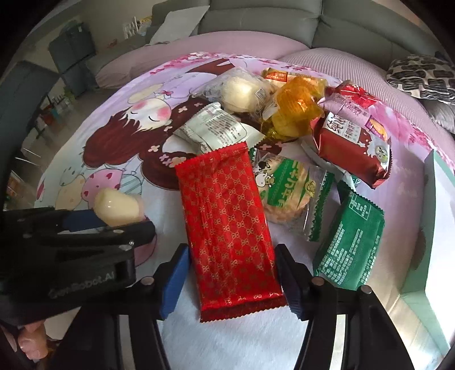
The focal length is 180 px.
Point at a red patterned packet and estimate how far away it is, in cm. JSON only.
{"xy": [233, 255], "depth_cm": 10.4}
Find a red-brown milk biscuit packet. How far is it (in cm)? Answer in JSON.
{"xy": [343, 143], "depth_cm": 10.6}
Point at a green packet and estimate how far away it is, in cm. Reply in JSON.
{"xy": [293, 189], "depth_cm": 12.0}
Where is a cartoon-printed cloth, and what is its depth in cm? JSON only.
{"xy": [125, 148], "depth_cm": 18.6}
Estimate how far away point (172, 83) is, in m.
0.243
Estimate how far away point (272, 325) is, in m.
0.094
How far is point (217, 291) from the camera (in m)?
0.097
